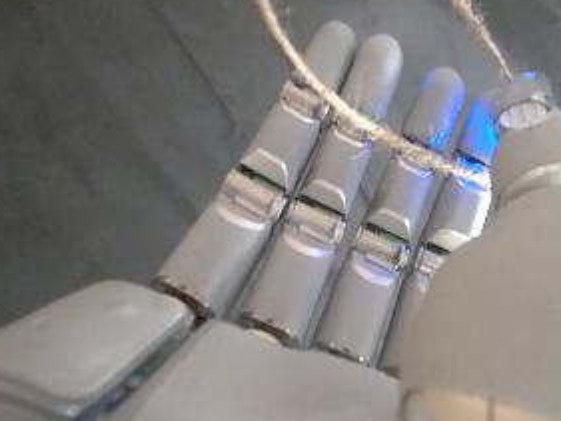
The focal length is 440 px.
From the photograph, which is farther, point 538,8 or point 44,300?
point 538,8

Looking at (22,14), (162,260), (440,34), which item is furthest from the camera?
(440,34)

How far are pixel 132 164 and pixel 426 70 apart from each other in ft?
1.159

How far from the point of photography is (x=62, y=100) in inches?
17.67

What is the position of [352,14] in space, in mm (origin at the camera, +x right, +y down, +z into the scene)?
(85, -203, 512)

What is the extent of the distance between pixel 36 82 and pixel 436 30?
428 mm

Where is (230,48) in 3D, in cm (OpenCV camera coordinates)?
(-4.5, -14.9, 48.0)

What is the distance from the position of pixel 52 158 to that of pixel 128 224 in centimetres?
8.1

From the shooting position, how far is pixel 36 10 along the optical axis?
0.435m

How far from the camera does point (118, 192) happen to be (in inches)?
18.50

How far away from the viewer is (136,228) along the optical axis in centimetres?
47.9

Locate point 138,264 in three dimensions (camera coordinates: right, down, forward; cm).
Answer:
(-13.8, 5.3, 48.3)

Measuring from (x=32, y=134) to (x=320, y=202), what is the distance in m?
0.408

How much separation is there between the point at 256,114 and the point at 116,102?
13.0 centimetres

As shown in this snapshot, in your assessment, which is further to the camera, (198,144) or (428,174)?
(198,144)

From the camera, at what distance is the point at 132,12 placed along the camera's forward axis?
453 mm

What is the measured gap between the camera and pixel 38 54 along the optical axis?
0.440 m

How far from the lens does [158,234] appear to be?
484 mm

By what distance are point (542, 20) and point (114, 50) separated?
548 mm

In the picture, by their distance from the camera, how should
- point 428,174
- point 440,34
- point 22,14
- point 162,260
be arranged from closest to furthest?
point 428,174 → point 22,14 → point 162,260 → point 440,34

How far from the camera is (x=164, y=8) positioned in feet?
1.507

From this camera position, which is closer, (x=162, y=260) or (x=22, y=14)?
(x=22, y=14)

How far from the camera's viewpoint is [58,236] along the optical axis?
1.512 ft
